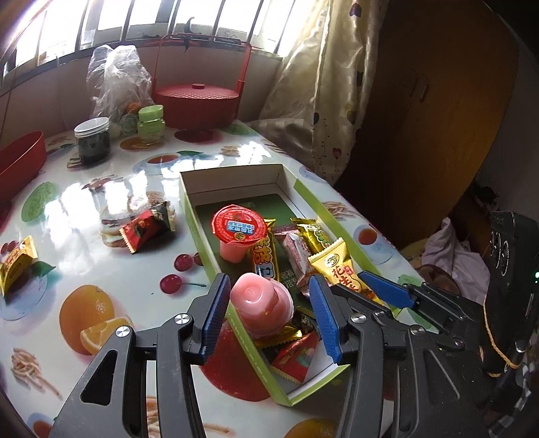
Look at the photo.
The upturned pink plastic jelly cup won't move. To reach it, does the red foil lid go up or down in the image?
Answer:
down
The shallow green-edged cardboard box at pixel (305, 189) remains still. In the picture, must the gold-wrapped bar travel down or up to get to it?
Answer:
up
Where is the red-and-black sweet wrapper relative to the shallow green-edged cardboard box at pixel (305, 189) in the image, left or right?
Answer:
left
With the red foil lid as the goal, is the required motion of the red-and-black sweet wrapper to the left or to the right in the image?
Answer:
right
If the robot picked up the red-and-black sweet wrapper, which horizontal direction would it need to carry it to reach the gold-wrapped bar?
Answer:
right
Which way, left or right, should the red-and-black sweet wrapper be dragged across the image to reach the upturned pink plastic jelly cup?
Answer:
right
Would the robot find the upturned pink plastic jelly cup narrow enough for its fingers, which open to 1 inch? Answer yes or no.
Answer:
no
